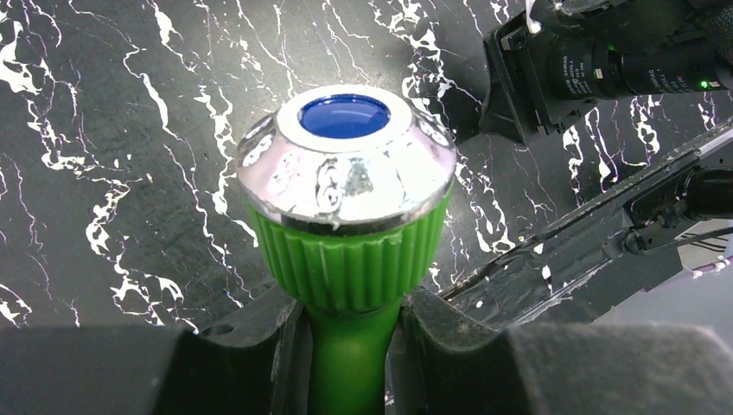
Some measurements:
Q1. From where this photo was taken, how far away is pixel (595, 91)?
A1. roughly 0.258m

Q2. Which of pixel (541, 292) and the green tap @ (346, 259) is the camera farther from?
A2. pixel (541, 292)

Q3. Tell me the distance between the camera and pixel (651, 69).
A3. roughly 0.220m

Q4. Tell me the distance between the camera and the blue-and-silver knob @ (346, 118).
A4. roughly 0.069m

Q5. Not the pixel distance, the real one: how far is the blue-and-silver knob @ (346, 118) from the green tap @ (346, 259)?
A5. roughly 0.026m

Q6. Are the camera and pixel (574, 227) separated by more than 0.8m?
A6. no

